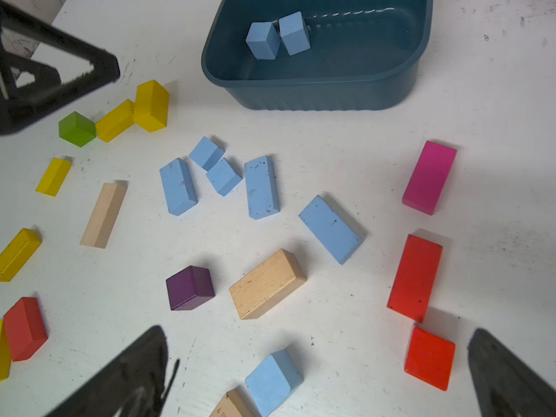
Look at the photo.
Question: Determine the lateral and vertical displacement of the end effector required to align it with the small cube at pixel (262,37) in the gripper's own frame. In m, please. Digits only. Use signs: + is right and up.
Answer: (-0.074, 0.078)

Question: fingertips to the small cube at pixel (262,37), forward component along the gripper's pointing direction only, in m? Digits only.
Answer: 0.337

Question: gripper to the plain wooden block at pixel (276,278): go left or go right?
Answer: left

Question: Report the distance the plain wooden block at pixel (276,278) lies ahead of the fingertips along the gripper's heading. In m, please. Digits only.
Answer: 0.126

Question: What's the distance from my viewpoint to the magenta block at pixel (434,163), in m? Digits only.
Answer: 0.265

Question: Could you work out how far sideways the hand has to go to line up with the magenta block at pixel (434,163), in m? Digits only. Positive means right.
Answer: 0.106

